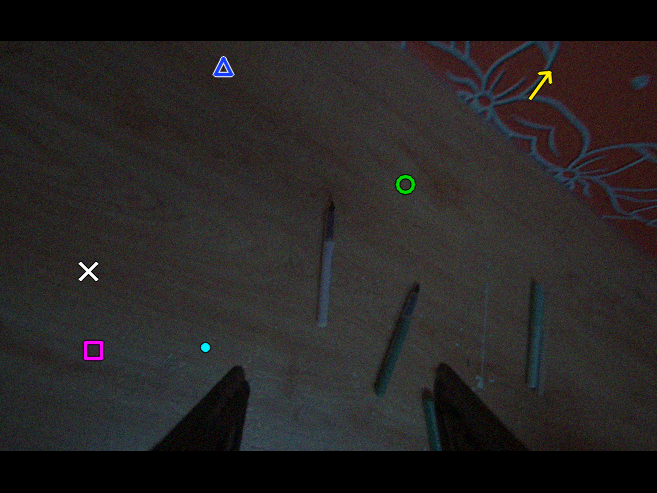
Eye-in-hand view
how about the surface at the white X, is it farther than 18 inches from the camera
no
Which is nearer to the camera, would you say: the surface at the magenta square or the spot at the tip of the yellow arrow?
the surface at the magenta square
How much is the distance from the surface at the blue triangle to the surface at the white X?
about 8.5 inches
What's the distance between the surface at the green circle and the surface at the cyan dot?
about 10.8 inches
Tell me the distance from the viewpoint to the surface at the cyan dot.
about 8.3 inches
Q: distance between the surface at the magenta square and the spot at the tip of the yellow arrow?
about 23.3 inches
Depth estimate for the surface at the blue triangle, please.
about 9.9 inches
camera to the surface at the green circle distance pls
about 12.1 inches
